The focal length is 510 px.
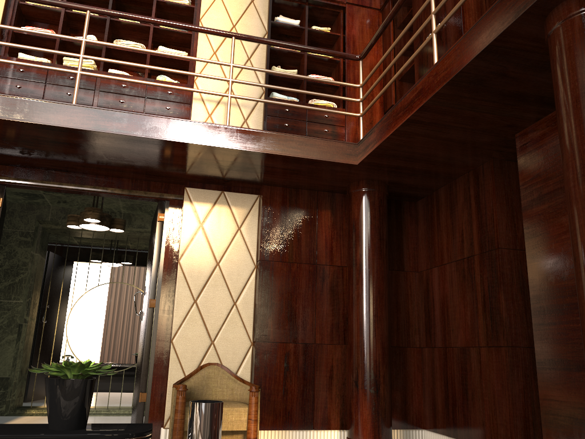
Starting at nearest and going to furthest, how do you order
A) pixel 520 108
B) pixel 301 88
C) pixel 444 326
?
1. pixel 520 108
2. pixel 444 326
3. pixel 301 88

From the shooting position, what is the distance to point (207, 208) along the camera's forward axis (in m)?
3.97

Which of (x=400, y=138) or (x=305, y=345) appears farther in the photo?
(x=305, y=345)

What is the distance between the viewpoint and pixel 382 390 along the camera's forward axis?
11.5ft

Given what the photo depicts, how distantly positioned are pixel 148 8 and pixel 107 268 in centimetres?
270

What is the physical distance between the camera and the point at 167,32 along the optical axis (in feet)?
14.6

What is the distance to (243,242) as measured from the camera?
3981mm

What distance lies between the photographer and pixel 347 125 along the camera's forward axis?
4.54 meters

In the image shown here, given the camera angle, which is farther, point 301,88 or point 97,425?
point 301,88

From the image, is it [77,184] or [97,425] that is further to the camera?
[77,184]

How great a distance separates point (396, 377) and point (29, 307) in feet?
11.9

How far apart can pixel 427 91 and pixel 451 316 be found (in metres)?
1.77

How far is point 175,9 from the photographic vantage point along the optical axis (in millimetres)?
4573

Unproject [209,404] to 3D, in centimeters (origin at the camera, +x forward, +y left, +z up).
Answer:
(142, 23, -52)

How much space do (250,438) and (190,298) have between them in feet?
3.65

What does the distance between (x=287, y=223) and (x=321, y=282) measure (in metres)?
0.53

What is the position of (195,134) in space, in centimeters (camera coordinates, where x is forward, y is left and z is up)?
(332, 63, 56)

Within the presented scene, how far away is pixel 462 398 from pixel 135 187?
9.42 feet

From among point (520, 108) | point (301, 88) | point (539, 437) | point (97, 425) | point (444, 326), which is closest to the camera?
point (97, 425)

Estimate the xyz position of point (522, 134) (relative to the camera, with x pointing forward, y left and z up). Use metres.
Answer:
(2.64, -1.20, 0.45)

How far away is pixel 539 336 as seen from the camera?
7.84 feet

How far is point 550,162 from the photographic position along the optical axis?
243 cm

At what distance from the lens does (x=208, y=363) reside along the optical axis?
3.61 metres
